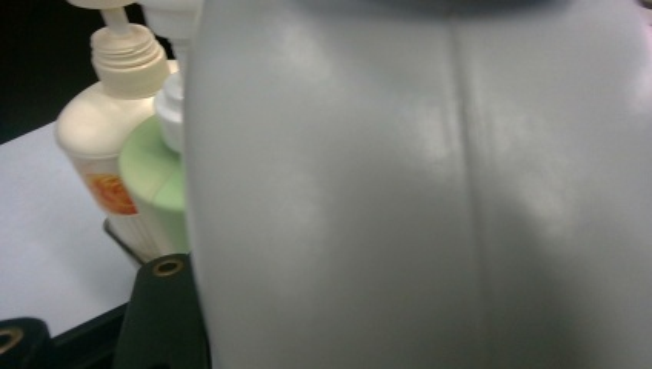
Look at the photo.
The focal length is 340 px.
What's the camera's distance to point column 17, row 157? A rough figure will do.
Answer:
15 in, roughly.
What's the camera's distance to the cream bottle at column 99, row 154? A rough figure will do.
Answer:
7 in, roughly.
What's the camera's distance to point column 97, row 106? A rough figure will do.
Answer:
7 in, roughly.
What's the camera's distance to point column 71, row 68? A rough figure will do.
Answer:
18 in, roughly.
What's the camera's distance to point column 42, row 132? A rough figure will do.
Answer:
16 in, roughly.
